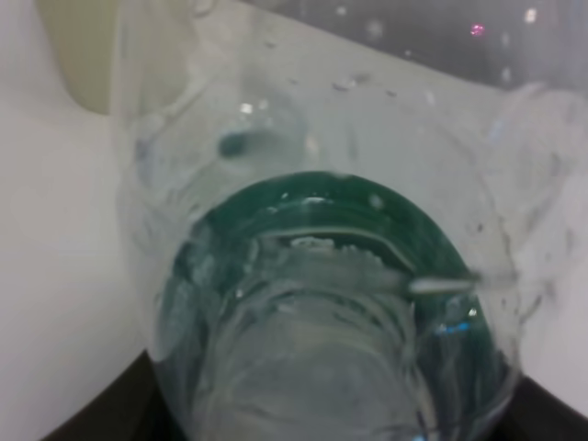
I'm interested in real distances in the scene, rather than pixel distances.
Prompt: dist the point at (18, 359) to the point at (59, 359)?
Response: Estimated: 1.1 cm.

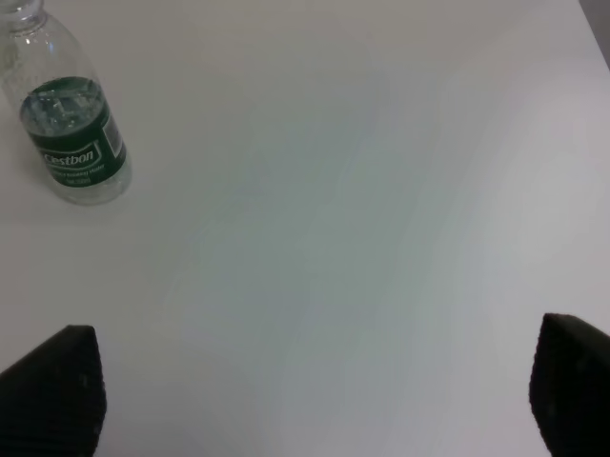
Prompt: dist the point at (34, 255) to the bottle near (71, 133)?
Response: Estimated: 9.6 cm.

